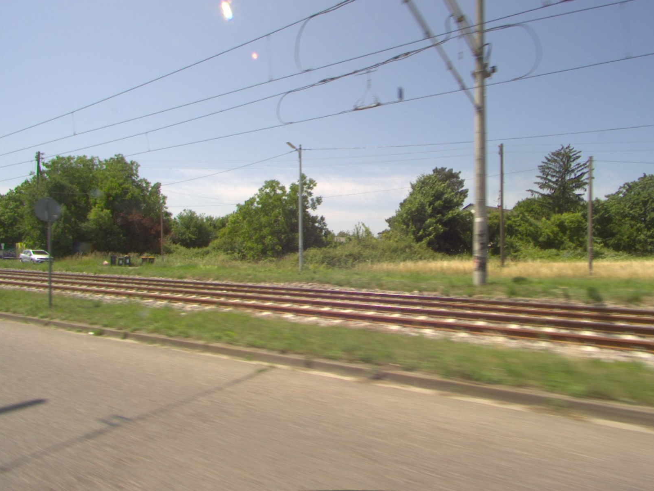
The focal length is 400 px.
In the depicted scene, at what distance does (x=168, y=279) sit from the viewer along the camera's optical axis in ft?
65.1

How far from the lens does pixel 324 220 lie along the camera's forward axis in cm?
4023

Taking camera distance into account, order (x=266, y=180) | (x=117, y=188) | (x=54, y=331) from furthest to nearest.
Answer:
(x=117, y=188), (x=266, y=180), (x=54, y=331)

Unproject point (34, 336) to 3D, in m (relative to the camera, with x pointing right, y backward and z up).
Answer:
(-5.50, -7.81, -1.65)

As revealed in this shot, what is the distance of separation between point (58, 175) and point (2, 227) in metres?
46.9

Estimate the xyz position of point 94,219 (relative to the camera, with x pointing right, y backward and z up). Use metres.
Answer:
(-26.10, -46.57, 2.79)

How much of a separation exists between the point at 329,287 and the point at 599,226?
7562cm

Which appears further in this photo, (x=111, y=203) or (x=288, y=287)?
(x=111, y=203)

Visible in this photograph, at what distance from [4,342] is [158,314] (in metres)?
2.51

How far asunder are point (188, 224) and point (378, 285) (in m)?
45.9

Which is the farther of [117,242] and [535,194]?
[535,194]

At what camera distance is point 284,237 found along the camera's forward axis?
37536 millimetres

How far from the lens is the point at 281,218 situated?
124 feet

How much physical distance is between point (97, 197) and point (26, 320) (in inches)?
1774

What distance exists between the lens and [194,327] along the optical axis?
734cm

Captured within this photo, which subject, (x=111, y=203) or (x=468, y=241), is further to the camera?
(x=111, y=203)

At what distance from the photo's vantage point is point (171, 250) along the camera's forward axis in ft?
163

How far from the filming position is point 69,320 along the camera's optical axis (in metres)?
8.90

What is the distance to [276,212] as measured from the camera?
38523 mm

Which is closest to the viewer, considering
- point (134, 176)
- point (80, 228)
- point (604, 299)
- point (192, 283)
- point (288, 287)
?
point (604, 299)

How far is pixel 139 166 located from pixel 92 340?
55.0 metres

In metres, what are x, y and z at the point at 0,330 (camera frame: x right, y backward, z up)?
(-6.58, -8.41, -1.65)

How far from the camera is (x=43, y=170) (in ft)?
150
